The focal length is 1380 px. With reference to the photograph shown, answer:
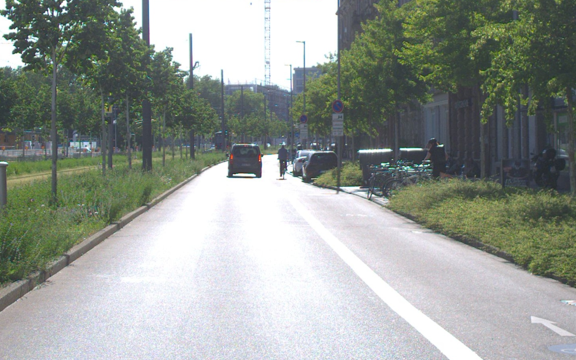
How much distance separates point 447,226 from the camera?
2793 centimetres

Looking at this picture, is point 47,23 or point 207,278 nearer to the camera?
point 207,278

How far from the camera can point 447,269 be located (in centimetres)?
1872

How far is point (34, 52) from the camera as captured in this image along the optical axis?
26.4m

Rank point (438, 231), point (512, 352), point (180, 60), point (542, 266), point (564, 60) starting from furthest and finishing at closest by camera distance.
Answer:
point (180, 60)
point (438, 231)
point (564, 60)
point (542, 266)
point (512, 352)

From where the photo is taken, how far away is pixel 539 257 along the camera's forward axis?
62.3ft

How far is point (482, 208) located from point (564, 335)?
14.7 meters

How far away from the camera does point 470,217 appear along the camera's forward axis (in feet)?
84.9

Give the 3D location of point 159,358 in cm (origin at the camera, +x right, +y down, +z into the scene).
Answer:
(-95, 131, 1017)

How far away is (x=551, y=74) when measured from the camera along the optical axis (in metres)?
25.6

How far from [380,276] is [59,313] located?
5.67 m

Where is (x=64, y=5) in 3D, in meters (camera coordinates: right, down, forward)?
(-4.11, -3.20, 25.28)

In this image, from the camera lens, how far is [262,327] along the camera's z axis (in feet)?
39.4

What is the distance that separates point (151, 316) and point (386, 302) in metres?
2.76

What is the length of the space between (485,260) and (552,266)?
2.29 m

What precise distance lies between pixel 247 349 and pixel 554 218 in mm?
13475

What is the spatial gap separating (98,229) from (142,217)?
5547 millimetres

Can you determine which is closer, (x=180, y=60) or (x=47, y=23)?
(x=47, y=23)

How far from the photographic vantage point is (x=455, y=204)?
94.2 feet

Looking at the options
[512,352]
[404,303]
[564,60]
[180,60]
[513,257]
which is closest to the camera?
[512,352]

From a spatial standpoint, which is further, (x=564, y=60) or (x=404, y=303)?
(x=564, y=60)

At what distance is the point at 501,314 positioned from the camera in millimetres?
13487

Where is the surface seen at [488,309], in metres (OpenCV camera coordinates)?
(2.02, 1.29, 13.94)
